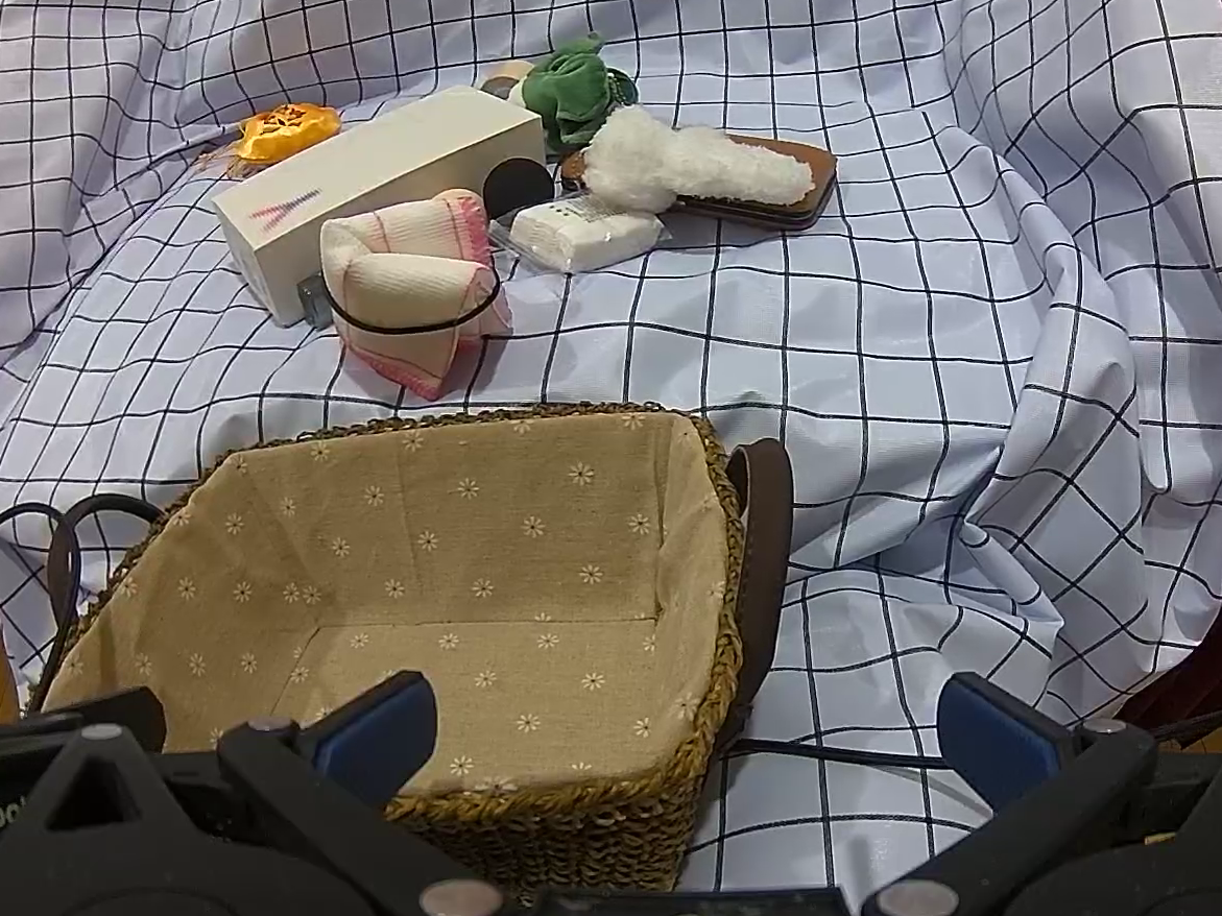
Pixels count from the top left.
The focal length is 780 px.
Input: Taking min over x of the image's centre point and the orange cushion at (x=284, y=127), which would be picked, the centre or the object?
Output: the object
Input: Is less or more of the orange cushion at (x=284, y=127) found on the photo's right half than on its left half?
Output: less
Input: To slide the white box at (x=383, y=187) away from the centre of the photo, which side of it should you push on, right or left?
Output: right
